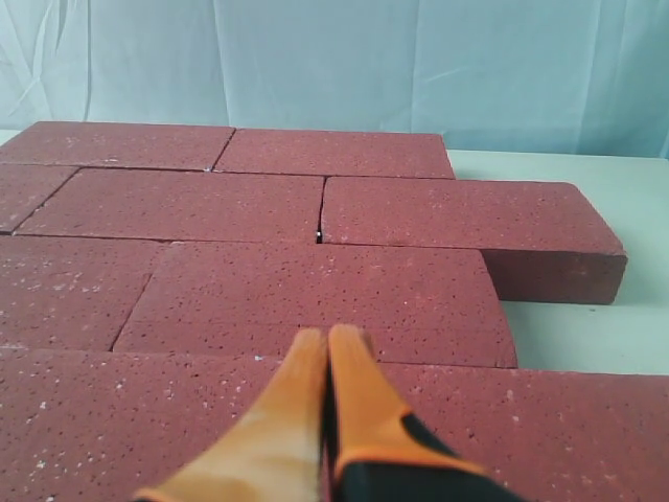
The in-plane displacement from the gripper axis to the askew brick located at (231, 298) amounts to 0.06 m to the left and 0.09 m down.
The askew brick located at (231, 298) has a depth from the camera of 0.34 m.
